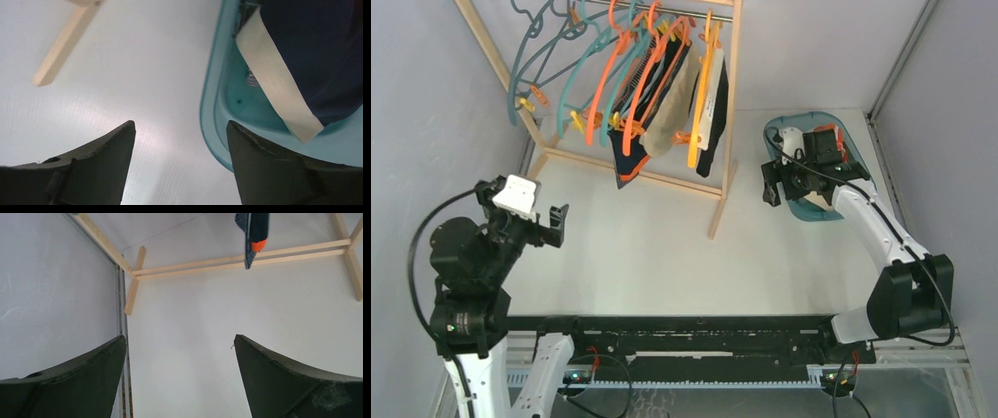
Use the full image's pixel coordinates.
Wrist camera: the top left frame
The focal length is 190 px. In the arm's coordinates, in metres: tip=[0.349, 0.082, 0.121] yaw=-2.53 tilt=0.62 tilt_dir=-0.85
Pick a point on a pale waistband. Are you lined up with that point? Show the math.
Pale waistband: at (279, 77)
Where the gripper would land if lowered vertically: (188, 93)
Gap right in the picture: about 0.103 m
Gap up in the picture: about 0.028 m
Picture right, in the arm's axes = (cos(yaw), sin(yaw)) = (cos(-2.53), sin(-2.53)) = (-0.819, -0.574)
Picture up, in the arm's axes = (-sin(yaw), cos(yaw)) = (0.574, -0.819)
Move = gap right * picture right + gap up * picture up = 0.103 * (-0.819, -0.574) + 0.028 * (0.574, -0.819) = (-0.068, -0.082) m
Target = tip + move = (0.349, 0.082) + (-0.068, -0.082) = (0.281, 0.000) m
Length of the move = sqrt((-0.068)^2 + (-0.082)^2) = 0.107 m
Lined up (within 0.02 m)? 0.107 >= 0.02, so no
